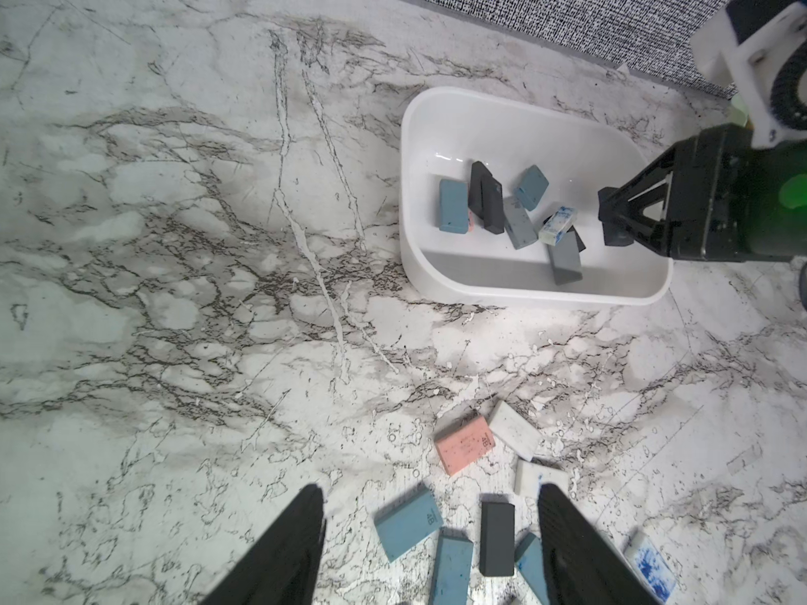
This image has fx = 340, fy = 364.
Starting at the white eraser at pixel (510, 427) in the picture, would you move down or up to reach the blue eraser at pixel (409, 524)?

down

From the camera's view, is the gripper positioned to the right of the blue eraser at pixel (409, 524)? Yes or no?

Yes

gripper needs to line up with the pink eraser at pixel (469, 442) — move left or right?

right

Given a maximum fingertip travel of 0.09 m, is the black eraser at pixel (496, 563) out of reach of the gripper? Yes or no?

Yes

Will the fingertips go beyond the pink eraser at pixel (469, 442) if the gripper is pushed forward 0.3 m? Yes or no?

Yes

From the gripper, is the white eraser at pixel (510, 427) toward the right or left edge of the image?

right

